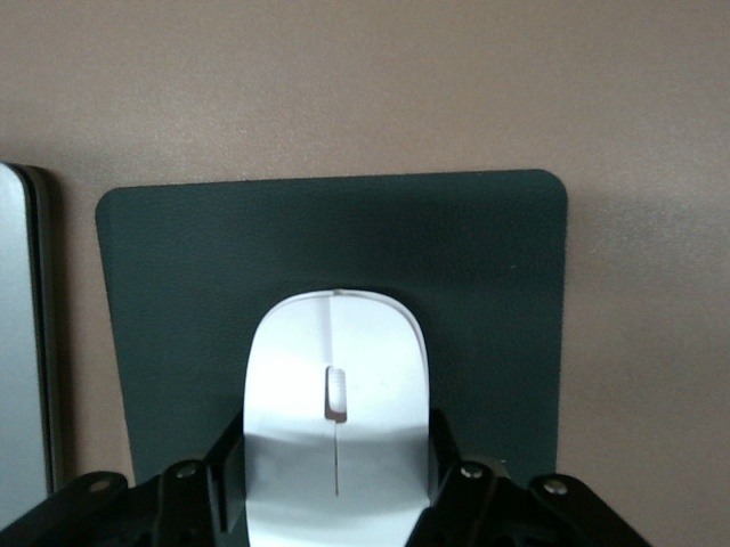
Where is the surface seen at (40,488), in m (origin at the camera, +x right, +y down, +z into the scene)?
(-0.120, 0.077, 0.161)

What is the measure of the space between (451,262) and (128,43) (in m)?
0.128

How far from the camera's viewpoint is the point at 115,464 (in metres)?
0.169

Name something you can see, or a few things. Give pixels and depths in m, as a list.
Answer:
- mouse (338, 400): 0.136 m
- dark grey mat (492, 295): 0.154 m

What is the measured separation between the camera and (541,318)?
15.5cm

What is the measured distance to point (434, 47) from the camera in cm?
14.1

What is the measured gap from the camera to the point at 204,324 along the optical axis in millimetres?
158

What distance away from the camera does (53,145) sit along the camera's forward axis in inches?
5.85

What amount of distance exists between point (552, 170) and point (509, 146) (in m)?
0.017

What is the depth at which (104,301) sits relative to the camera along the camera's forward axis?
0.518 feet

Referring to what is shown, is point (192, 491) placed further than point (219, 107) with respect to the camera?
No

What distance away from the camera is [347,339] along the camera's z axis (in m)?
0.137

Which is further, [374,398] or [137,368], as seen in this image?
[137,368]

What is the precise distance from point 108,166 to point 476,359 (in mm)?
144

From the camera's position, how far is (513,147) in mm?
146

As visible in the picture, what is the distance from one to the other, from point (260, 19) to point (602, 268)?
0.141 m

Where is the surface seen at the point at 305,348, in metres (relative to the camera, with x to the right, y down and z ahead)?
(-0.020, 0.022, 0.137)
